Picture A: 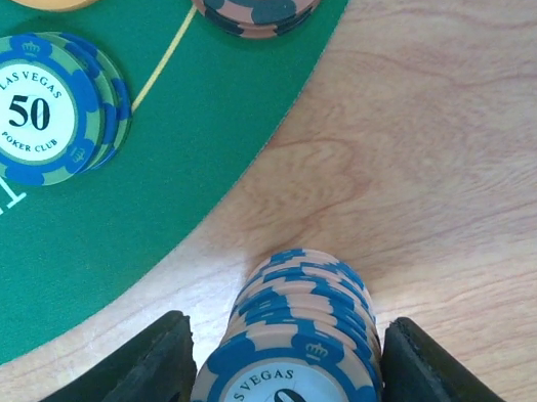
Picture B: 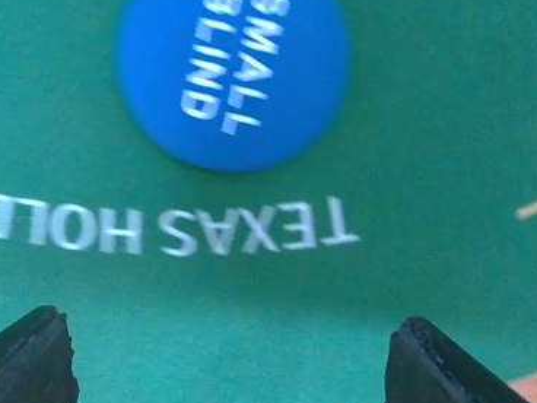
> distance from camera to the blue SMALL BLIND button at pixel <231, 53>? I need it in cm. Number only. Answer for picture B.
12
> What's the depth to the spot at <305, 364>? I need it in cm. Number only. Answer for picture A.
8
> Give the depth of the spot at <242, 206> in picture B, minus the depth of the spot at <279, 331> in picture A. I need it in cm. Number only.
5
